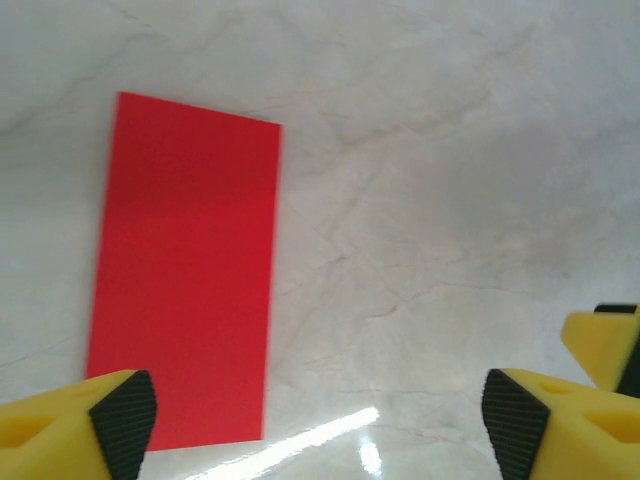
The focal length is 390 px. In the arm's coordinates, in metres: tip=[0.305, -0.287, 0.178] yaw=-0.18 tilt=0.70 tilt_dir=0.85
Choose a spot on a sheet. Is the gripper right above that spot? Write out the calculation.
Sheet: pixel (185, 270)
Going straight down, the gripper lands at: (212, 332)
Error right in the picture ≈ -0.017 m
Error up in the picture ≈ 0.038 m
Picture right, in the arm's axes = (cos(yaw), sin(yaw)) = (cos(-0.18), sin(-0.18)) = (0.984, -0.179)
Picture up, in the arm's axes = (-sin(yaw), cos(yaw)) = (0.179, 0.984)
Move = error right × picture right + error up × picture up = -0.017 × (0.984, -0.179) + 0.038 × (0.179, 0.984) = (-0.010, 0.040) m
Goal = tip + move = (0.305, -0.287) + (-0.010, 0.040) = (0.295, -0.247) m
Length of the move = √((-0.010)² + 0.040²) = 0.041 m
Lined up (within 0.02 m)? 0.041 ≥ 0.02, so no
